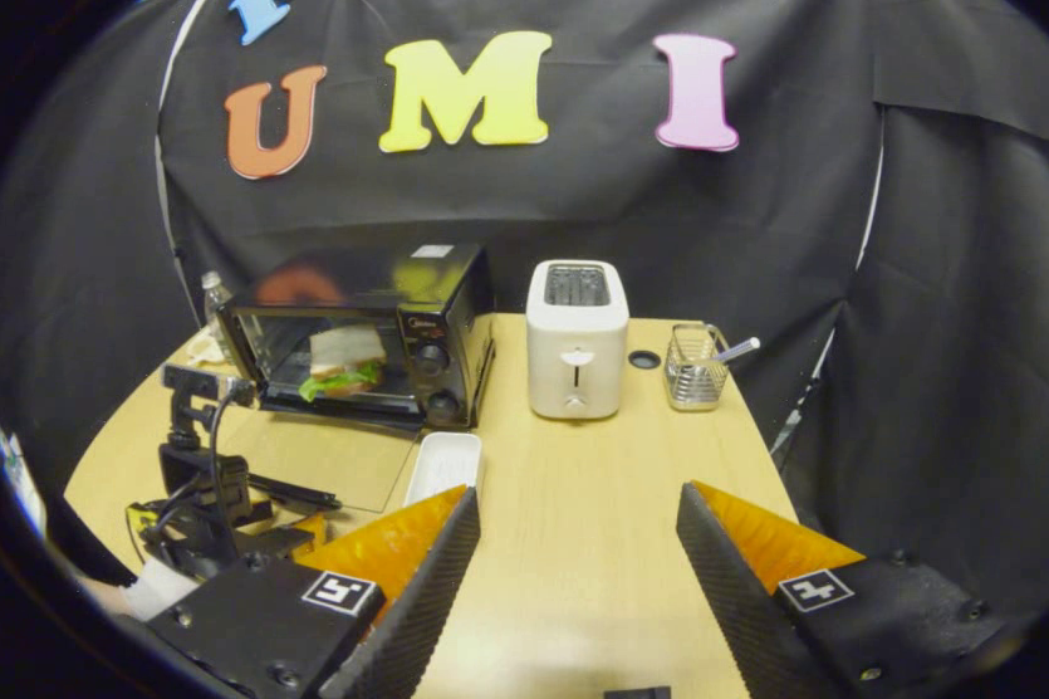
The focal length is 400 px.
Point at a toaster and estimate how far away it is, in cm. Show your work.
Location: (577, 316)
Opposite edges: (527, 340), (625, 340)
Size in the image = 625 - 527 = 98 px
True size: about 11.7 cm
Distance = focal length * true size / size in the image = 400 * 11.7 / 98 = 47.8 cm
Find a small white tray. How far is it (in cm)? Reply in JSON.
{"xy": [449, 450], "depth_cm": 45.0}
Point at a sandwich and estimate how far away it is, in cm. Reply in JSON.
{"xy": [348, 353], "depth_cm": 52.3}
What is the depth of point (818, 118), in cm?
59.9
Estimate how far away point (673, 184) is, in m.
0.73
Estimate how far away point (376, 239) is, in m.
0.82
